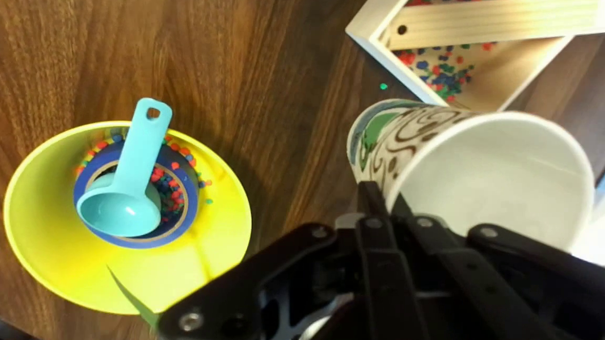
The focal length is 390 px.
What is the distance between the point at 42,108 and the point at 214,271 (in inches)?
7.75

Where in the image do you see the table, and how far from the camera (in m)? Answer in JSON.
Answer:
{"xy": [260, 71], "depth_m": 0.331}

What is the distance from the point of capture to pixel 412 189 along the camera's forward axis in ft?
0.750

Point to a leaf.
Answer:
(133,297)

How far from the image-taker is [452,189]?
0.210 m

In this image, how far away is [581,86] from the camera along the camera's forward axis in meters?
0.399

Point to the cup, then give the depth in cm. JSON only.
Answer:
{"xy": [482, 181], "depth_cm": 19.7}

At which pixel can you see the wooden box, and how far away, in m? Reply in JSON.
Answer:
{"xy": [503, 71], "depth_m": 0.342}

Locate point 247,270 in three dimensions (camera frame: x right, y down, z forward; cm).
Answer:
(-1.4, 2.6, 10.2)

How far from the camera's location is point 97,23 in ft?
0.960

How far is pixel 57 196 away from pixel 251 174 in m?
0.162

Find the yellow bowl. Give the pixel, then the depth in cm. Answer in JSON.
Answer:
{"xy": [224, 223], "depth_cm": 35.8}

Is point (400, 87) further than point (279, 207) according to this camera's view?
No

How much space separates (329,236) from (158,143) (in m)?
0.190

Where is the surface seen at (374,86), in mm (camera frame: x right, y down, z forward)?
(66, -78, 357)

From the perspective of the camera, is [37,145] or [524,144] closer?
[524,144]

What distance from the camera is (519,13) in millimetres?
291

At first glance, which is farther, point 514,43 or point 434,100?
point 514,43

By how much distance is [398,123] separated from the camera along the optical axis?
0.182 m

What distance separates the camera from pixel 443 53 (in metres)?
0.352

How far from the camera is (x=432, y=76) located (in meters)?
0.360

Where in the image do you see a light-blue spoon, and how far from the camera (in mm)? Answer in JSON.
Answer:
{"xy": [141, 149], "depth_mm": 271}

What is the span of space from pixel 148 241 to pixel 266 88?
0.572 feet
